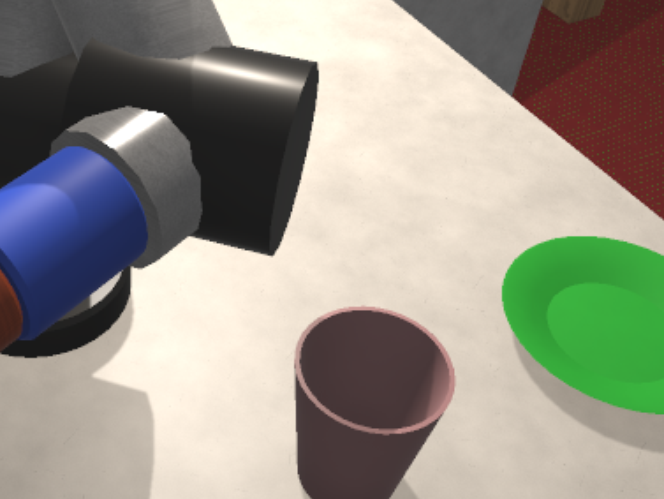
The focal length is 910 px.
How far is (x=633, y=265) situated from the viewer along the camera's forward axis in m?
0.77

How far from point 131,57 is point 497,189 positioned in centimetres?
45.0

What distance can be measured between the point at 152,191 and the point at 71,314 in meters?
0.23

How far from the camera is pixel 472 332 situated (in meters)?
0.71

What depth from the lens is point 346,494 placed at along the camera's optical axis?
0.56m

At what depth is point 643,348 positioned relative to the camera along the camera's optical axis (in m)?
0.72

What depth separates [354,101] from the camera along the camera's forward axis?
2.960 ft

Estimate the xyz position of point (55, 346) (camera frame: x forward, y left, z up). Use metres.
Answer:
(0.624, 0.194, -0.069)

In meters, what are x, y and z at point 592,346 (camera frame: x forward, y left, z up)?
(0.711, -0.186, -0.070)

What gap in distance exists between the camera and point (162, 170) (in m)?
0.43

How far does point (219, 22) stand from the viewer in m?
0.49

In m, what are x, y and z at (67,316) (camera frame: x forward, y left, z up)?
(0.618, 0.183, -0.047)

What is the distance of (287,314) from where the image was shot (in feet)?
2.28

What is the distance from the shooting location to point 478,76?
95.8 centimetres
